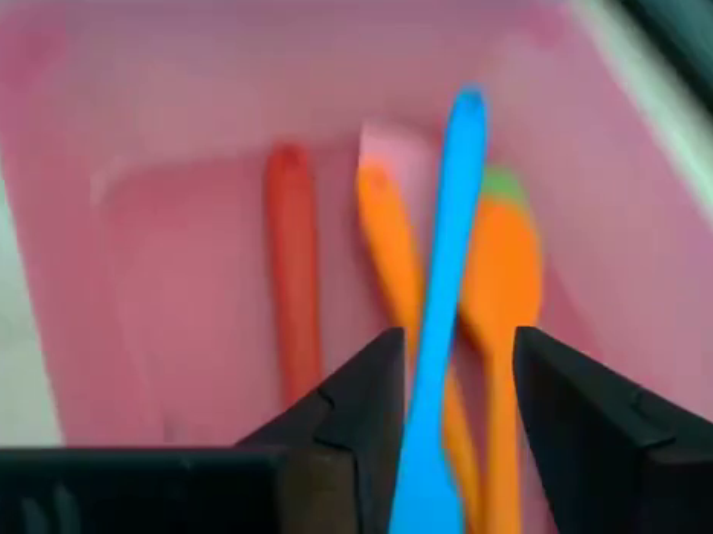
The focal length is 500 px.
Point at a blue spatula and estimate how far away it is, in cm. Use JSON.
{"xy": [451, 214], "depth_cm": 17.3}
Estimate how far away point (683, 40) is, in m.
0.32
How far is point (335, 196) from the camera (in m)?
0.20
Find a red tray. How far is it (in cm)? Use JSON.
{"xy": [57, 228], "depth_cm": 15.8}
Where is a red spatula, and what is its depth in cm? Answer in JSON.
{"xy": [290, 275], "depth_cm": 16.5}
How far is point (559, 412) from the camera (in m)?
0.08
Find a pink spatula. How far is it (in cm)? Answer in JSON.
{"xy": [400, 145], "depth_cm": 19.3}
